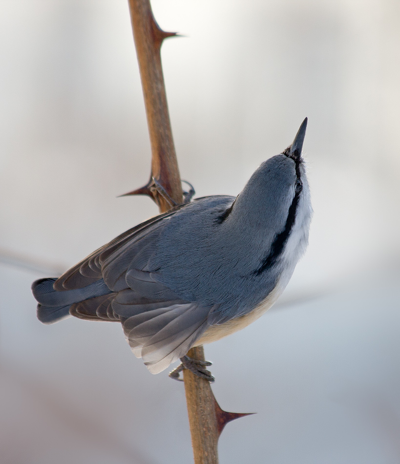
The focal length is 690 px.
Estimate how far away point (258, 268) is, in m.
0.262
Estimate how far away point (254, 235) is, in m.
0.258
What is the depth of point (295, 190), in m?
0.255
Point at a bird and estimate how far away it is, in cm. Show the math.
Pixel: (194, 268)
Opposite edges: (43, 323), (309, 203)
Size in the image = √((309 − 43)² + (323 − 203)²) = 292 px
Physical size ≈ 11.0 cm
Depth = focal length × physical size ÷ size in the image = 690 × 11.0 ÷ 292 = 26.0 cm
